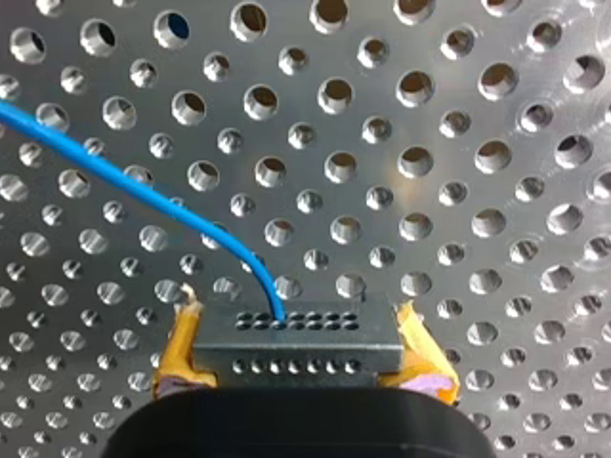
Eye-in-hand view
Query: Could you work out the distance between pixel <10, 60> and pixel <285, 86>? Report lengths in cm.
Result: Close to 7.5 centimeters.
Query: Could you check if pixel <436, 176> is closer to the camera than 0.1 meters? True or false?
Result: false
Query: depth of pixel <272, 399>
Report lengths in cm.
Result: About 8.1 centimeters from the camera.
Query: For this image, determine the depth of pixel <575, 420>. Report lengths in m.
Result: It's 0.200 meters away.
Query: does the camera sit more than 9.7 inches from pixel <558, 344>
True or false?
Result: false
